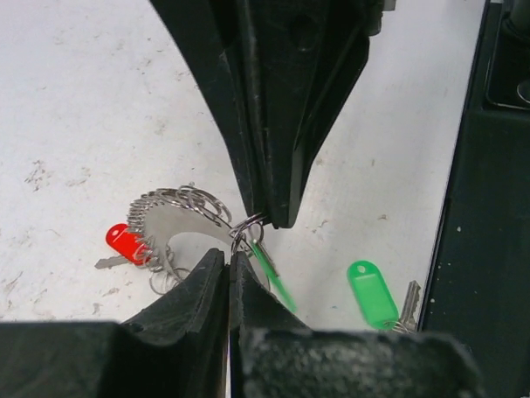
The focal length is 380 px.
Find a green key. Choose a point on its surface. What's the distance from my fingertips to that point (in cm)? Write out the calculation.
Where the fingertips would meet: at (228, 257), depth ≈ 14.9 cm
Green key: at (378, 308), depth ≈ 24.5 cm
Forward = object depth − fingertip depth = 24.5 − 14.9 = 9.6 cm
Right of the fingertips ≈ 9.4 cm
Down from the fingertips ≈ 4.4 cm
Distance = √(forward² + right² + down²) = √(9.6² + 9.4² + 4.4²) = 14.1 cm
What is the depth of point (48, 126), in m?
0.39
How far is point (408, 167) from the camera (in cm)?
29.7
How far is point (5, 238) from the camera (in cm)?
33.0
